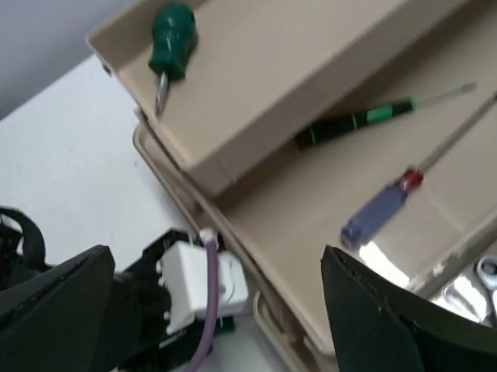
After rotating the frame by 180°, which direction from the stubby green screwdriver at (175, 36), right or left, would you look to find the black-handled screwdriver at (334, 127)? left
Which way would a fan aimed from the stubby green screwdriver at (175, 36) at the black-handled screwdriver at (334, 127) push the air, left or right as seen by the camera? right
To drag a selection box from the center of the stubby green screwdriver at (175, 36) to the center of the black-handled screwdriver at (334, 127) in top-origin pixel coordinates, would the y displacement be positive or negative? positive
